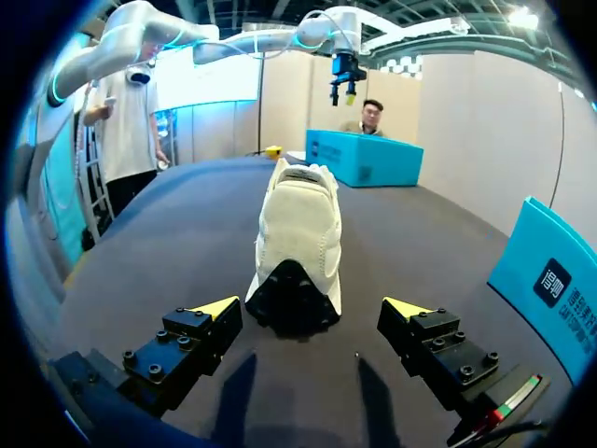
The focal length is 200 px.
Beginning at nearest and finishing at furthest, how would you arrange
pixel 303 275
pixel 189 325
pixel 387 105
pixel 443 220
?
pixel 189 325, pixel 303 275, pixel 443 220, pixel 387 105

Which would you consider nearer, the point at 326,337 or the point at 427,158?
the point at 326,337

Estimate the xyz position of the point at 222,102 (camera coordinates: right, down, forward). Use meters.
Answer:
(-0.829, -1.183, 1.409)

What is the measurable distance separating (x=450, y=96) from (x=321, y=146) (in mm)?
1503

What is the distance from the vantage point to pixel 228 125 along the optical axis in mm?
1644

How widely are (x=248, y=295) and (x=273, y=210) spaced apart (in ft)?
0.33

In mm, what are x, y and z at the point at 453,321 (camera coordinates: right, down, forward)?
(62, 40, 62)

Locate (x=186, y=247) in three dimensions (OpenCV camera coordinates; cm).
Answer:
(-18.6, 2.7, 24.8)

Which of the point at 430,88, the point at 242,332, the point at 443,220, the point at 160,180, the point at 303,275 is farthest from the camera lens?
the point at 430,88

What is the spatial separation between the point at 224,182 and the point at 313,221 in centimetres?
48.3

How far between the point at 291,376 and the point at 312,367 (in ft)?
0.06

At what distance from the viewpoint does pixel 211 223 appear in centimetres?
31.3

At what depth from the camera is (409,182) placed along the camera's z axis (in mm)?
609

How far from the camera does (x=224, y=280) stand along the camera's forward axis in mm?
204

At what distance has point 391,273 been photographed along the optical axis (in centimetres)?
23.3

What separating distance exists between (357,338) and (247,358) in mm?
97

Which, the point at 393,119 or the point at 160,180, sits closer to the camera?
the point at 160,180

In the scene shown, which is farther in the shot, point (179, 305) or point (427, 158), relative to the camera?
point (427, 158)

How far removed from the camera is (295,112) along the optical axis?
190.7 centimetres

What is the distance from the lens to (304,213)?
4.96 inches

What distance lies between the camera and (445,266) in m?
0.25

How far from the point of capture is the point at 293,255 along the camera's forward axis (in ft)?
0.41

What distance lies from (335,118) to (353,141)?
6.731 feet
